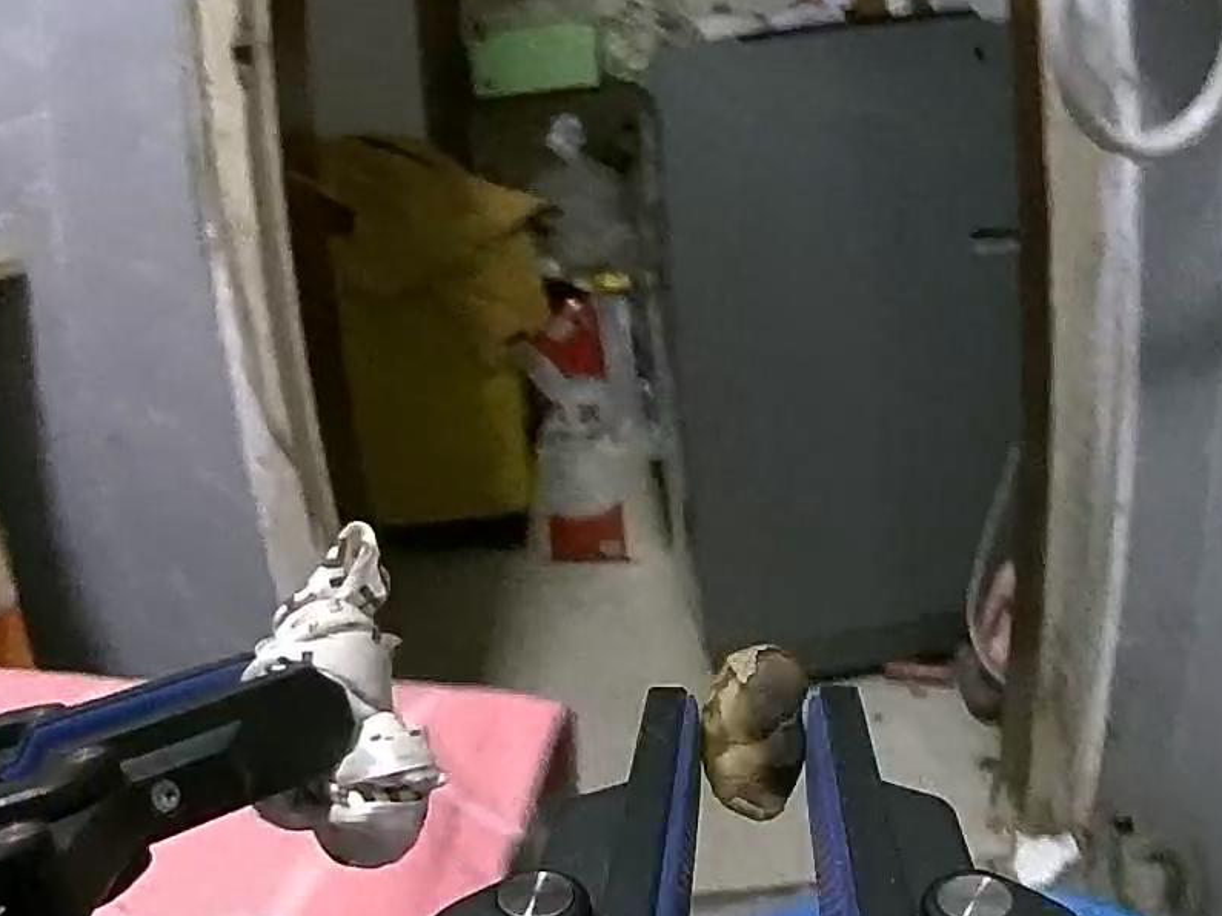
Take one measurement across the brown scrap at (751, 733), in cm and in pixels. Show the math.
Actual span ≈ 2.4 cm
Opposite edges: (747, 818), (757, 646)
Apparent span = √((757 - 747)² + (818 - 646)²) = 172 px
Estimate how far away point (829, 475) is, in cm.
117.1
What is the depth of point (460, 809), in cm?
34.6
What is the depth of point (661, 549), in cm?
174.5
